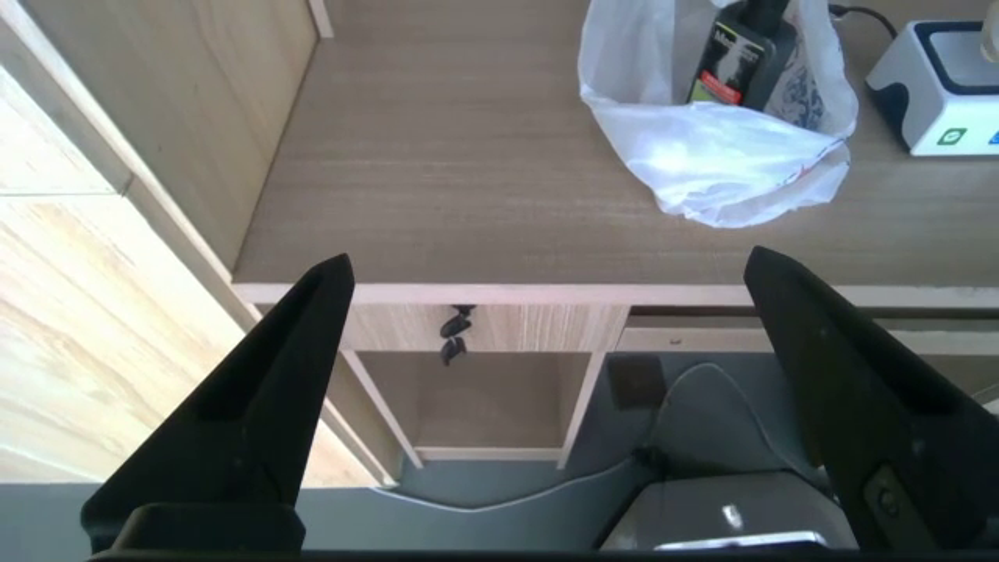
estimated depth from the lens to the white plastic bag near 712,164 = 37.9 centimeters
